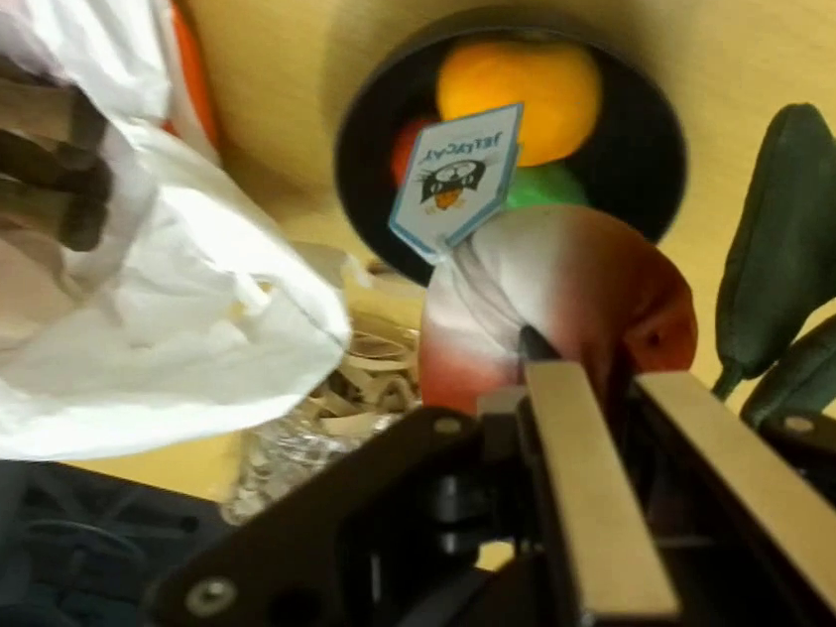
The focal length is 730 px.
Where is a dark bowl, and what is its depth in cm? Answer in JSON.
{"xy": [624, 165], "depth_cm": 39.4}
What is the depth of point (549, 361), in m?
0.15
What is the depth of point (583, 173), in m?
0.41
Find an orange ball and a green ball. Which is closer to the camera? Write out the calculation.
Orange ball: at (497, 73), depth ≈ 31.9 cm
Green ball: at (544, 185), depth ≈ 35.5 cm
Depths: 31.9 < 35.5
Closer to the camera: orange ball
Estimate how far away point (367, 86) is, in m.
0.34
